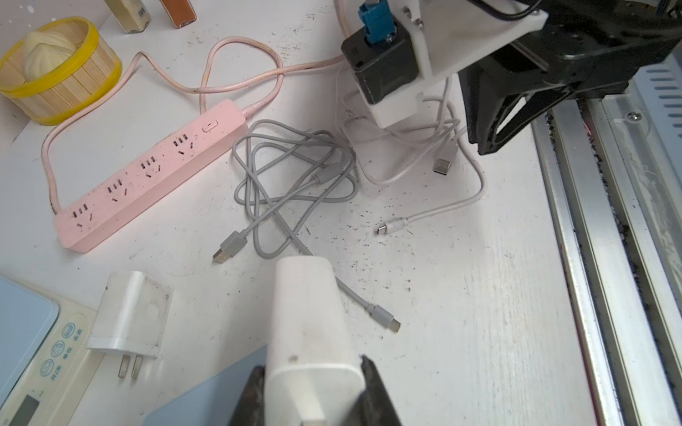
The surface at x=141, y=226 sits 319 millimetres from the camera.
The distance from the camera to the surface at x=516, y=300 is 253 millimetres.
The estimated distance from the surface at x=393, y=78 to the surface at x=620, y=267 is 226 millimetres.
The direct distance between the surface at x=62, y=354 and the surface at x=162, y=185 works out to 169 millimetres.
Looking through the camera, the surface at x=620, y=267 is about 257 millimetres away.
